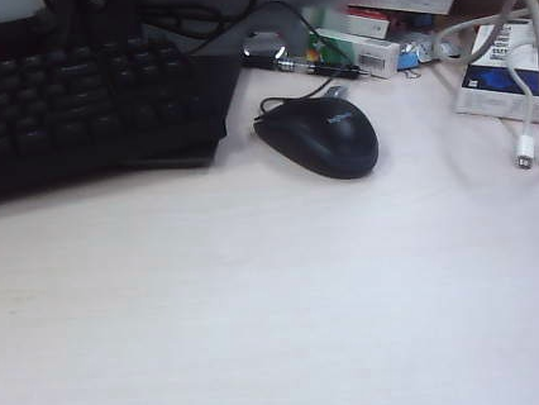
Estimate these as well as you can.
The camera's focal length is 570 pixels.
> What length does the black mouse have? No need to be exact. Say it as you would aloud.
Eighty-seven millimetres.
